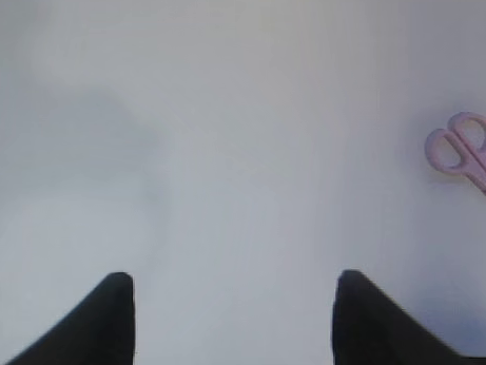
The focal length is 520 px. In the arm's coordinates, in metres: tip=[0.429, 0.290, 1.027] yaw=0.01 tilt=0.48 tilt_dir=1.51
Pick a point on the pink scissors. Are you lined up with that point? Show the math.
Pink scissors: pixel (475, 164)
Spot straight below the gripper: (216, 255)
Offset right in the picture ≈ 0.193 m
Offset up in the picture ≈ 0.069 m
Picture right, in the arm's axes = (cos(yaw), sin(yaw)) = (cos(0.01), sin(0.01)) = (1.000, 0.010)
Picture up, in the arm's axes = (-sin(yaw), cos(yaw)) = (-0.010, 1.000)
Move = offset right × picture right + offset up × picture up = 0.193 × (1.000, 0.010) + 0.069 × (-0.010, 1.000) = (0.192, 0.071) m
Goal = tip + move = (0.429, 0.290) + (0.192, 0.071) = (0.621, 0.361) m
Length of the move = √(0.192² + 0.071²) = 0.205 m
Lined up (within 0.02 m)? 0.205 ≥ 0.02, so no
